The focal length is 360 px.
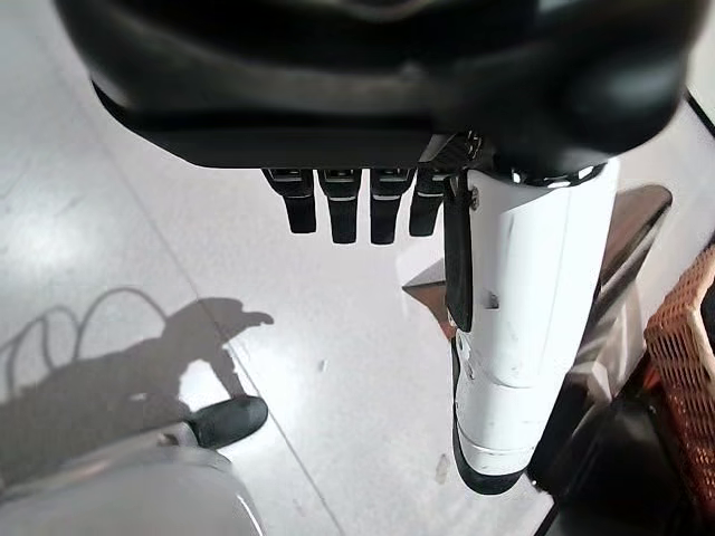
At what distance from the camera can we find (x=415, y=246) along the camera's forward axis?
67.4cm

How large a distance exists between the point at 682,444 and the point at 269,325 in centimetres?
60.1

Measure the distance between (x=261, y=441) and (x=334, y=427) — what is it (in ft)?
0.344

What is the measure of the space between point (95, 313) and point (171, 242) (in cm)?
13.3

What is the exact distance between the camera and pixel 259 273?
573 millimetres

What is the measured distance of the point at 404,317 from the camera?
631 millimetres

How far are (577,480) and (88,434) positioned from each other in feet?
2.491

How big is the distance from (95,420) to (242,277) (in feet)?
0.838

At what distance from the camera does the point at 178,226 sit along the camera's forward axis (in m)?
0.552

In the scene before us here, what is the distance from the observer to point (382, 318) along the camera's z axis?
24.29 inches

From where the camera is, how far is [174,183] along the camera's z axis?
0.564m

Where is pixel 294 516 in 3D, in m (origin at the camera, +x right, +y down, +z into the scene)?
(-0.101, 0.350, 0.501)

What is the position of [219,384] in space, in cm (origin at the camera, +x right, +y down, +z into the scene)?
(-20.9, 17.3, 51.5)

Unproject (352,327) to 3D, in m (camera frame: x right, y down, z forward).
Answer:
(-0.025, 0.107, 0.596)

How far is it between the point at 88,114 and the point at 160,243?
0.224 m

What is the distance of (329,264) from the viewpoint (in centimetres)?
61.3

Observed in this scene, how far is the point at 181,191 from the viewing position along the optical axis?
565mm

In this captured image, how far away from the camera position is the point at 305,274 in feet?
1.957
